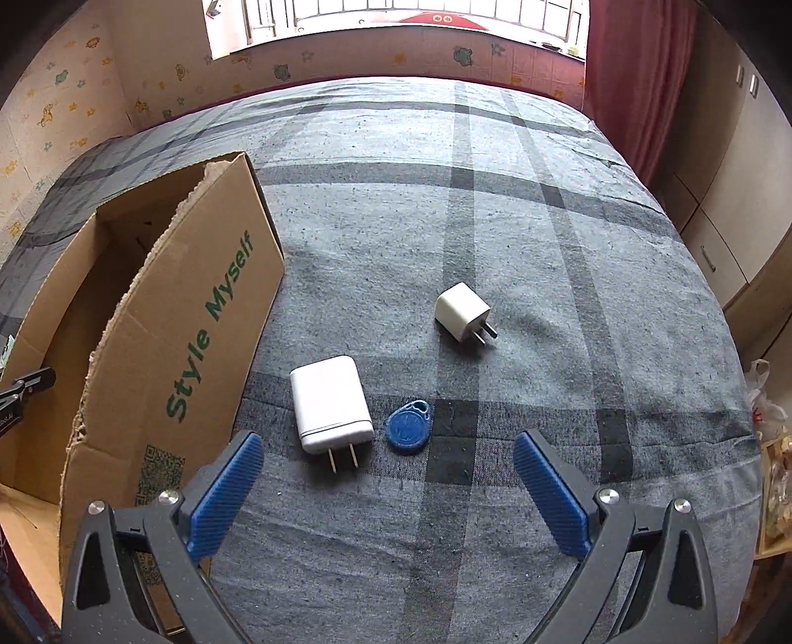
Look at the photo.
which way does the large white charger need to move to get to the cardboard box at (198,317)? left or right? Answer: left
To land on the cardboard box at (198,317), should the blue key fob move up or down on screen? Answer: up
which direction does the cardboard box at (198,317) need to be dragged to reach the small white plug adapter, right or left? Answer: right
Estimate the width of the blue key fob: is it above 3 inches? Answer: no
